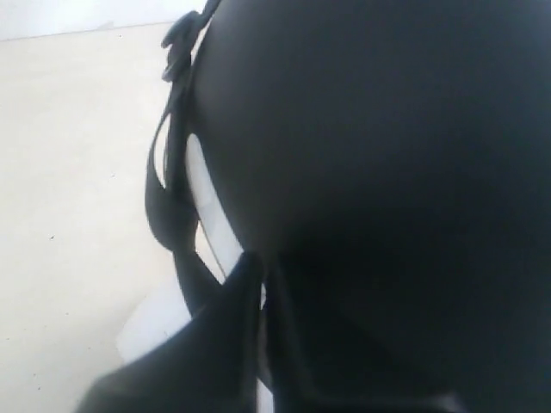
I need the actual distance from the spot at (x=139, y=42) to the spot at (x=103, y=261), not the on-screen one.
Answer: 0.367 metres
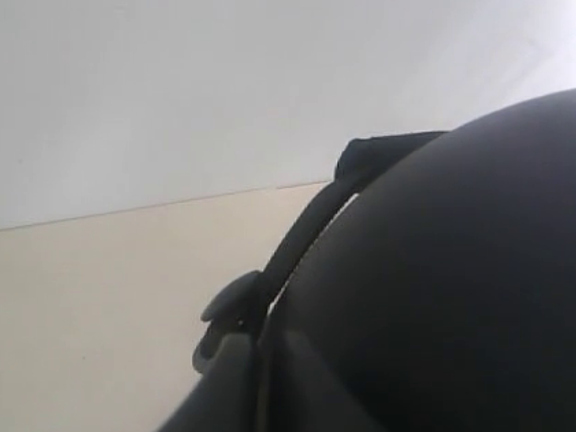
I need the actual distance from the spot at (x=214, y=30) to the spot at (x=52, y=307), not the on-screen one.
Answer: 0.284 metres
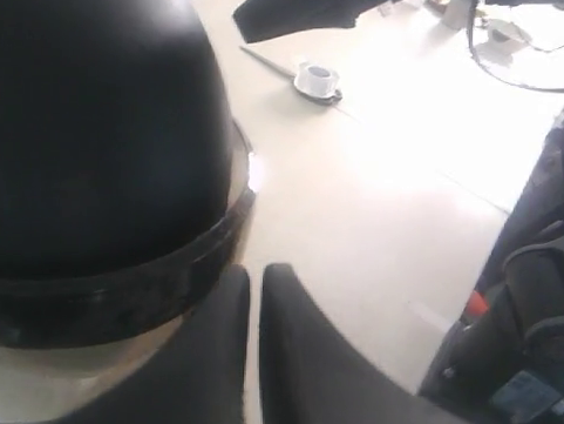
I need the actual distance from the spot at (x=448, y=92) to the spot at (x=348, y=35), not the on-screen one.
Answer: 0.229 metres
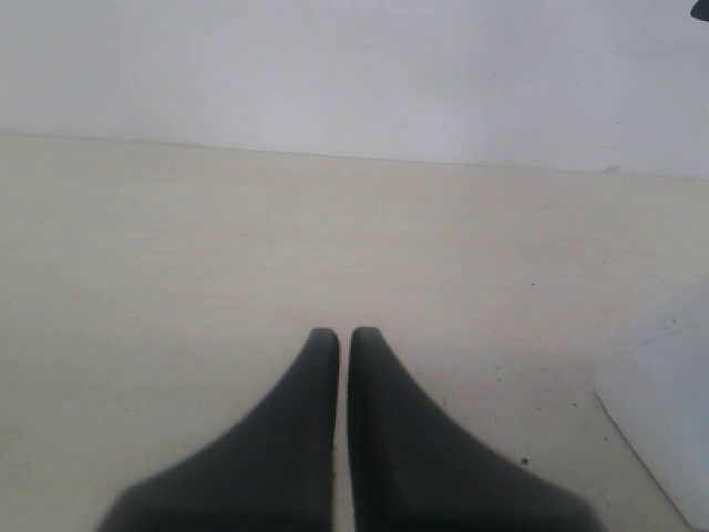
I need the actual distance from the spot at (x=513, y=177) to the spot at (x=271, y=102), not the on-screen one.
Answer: 0.317 metres
